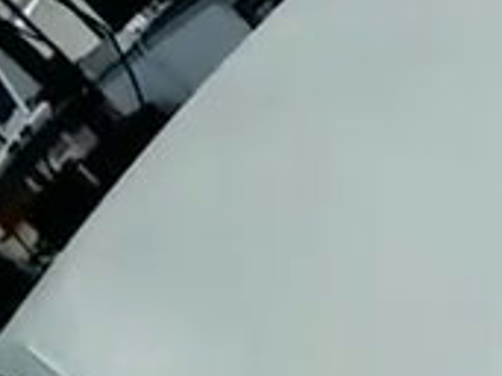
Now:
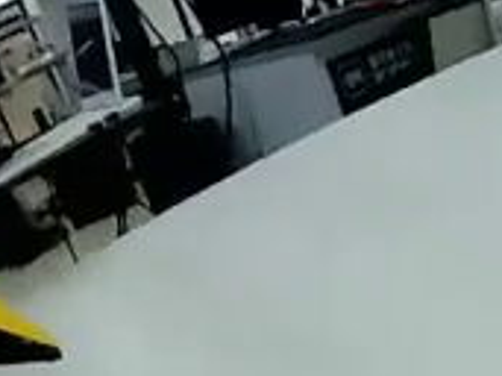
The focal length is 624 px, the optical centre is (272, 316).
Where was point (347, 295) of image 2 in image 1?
[280, 188]
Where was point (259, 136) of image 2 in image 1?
hidden
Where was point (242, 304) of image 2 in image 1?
[189, 242]
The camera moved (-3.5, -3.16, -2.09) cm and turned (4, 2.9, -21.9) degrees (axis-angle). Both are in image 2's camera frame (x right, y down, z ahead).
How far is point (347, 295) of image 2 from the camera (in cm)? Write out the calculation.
Same point in image 1: (280, 188)
Lens distortion: small
With the camera's turn undone = (280, 188) rotated by (-4, -2.9, 21.9) degrees = (288, 238)
Parallax in x = 288 − 347 = -59 px
Pixels from centre = 288 − 272 = 16 px
Depth = (focal length × move right − pixels from centre × move ahead) ÷ parallax = (624 × (-3.5) − 16 × (-2.09)) ÷ (-59) = (-2184 − (-33.44)) ÷ (-59) = -2150.56 ÷ (-59) = 36.5 cm
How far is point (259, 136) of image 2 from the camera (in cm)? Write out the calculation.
Same point in image 1: hidden, so can't triangulate
Depth ≈ 237.2 cm
